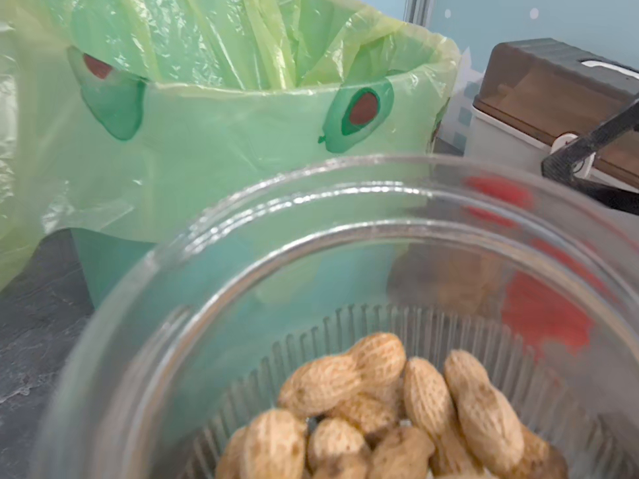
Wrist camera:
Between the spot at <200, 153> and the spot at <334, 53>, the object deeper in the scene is the spot at <334, 53>.
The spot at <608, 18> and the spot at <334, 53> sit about 503 millimeters from each other.
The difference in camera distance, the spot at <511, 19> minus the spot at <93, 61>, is 516 millimeters.
